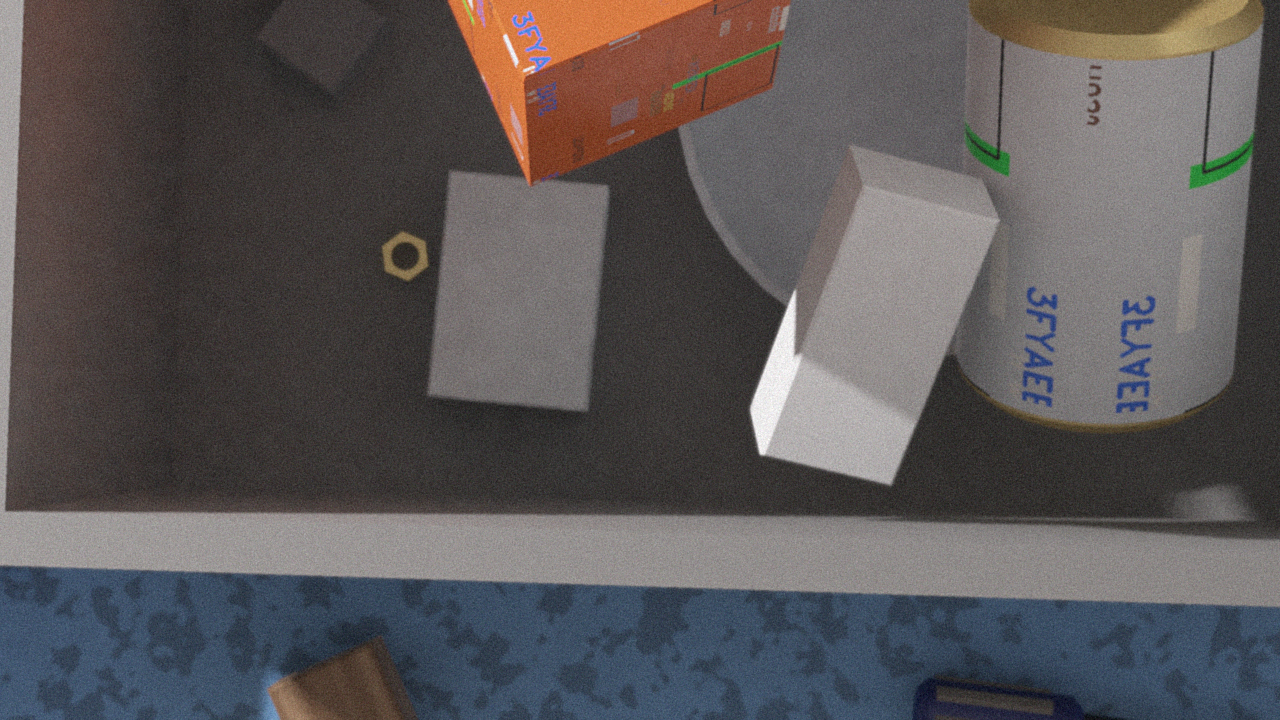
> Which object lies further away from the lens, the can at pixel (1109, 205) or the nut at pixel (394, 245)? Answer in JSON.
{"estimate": "nut"}
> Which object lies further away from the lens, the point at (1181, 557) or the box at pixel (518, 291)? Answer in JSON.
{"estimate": "box at pixel (518, 291)"}
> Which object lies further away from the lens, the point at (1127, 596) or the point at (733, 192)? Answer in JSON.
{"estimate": "point at (733, 192)"}
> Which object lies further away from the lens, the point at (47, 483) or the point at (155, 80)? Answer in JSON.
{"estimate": "point at (155, 80)"}
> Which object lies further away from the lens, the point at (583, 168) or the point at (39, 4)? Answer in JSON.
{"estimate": "point at (583, 168)"}
